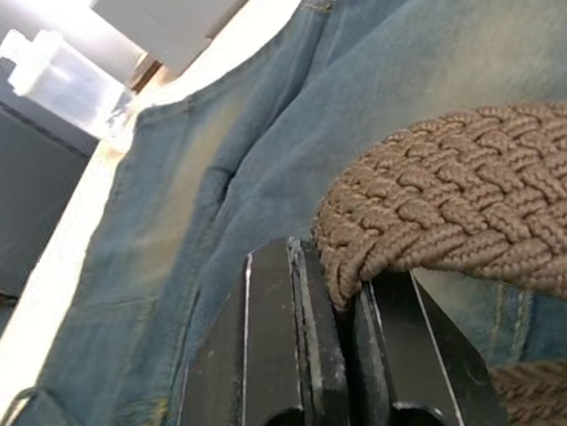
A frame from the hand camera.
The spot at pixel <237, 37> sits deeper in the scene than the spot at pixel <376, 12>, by 23.6 cm.
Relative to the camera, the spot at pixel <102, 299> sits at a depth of 42.8 cm.
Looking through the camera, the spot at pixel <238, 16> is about 59.2 cm away.
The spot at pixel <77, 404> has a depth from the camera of 35.1 cm.
